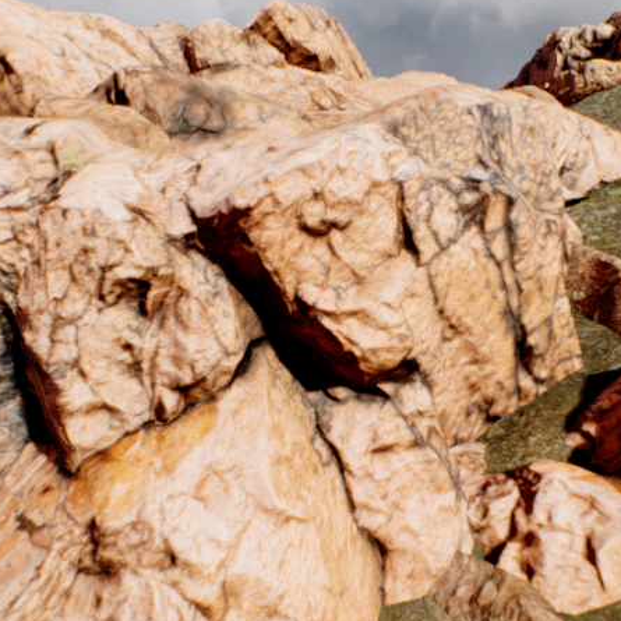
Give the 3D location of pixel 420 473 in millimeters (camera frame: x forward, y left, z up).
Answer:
(16687, -4226, -6204)

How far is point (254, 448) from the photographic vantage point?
1560 cm

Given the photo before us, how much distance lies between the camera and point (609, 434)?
18.7m

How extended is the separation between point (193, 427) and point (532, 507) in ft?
42.7

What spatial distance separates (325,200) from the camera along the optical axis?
1597cm

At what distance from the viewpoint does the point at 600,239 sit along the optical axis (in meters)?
31.9

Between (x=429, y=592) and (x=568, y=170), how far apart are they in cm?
3410

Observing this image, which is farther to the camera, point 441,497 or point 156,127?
point 156,127

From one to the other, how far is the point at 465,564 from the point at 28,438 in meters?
19.5

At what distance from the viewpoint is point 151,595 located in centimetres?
1252

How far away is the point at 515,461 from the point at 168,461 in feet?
48.2

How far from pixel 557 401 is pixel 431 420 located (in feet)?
30.0

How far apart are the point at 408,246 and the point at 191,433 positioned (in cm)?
1052

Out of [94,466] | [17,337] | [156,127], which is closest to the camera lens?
[94,466]

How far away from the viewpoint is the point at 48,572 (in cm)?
1366

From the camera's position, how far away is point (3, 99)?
26202 mm

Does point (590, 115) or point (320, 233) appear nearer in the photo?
point (320, 233)

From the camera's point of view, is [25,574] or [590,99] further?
[590,99]

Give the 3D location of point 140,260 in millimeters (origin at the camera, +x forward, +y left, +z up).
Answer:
(16162, 5961, 1771)

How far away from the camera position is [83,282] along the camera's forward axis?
16374 mm

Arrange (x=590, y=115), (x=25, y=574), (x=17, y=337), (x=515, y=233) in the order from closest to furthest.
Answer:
(x=25, y=574), (x=515, y=233), (x=17, y=337), (x=590, y=115)

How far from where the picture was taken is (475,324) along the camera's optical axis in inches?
748

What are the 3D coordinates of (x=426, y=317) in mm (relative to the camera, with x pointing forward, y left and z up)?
(17187, -4558, -272)
